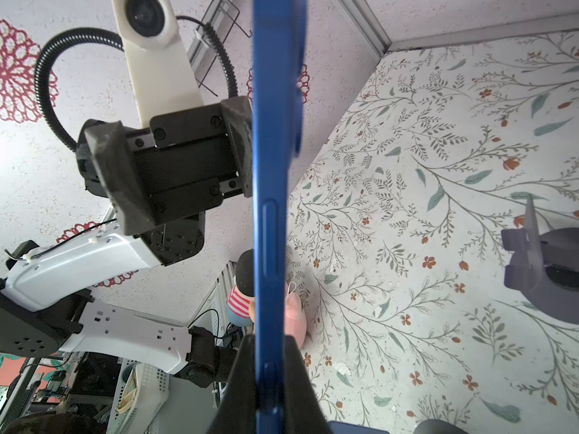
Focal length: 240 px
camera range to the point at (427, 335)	0.32 m
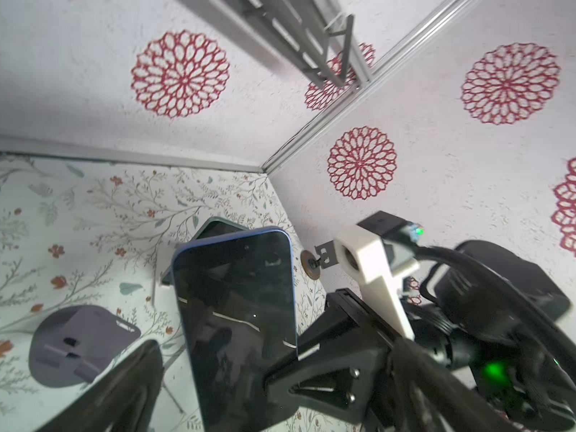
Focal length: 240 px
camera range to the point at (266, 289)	0.15 m
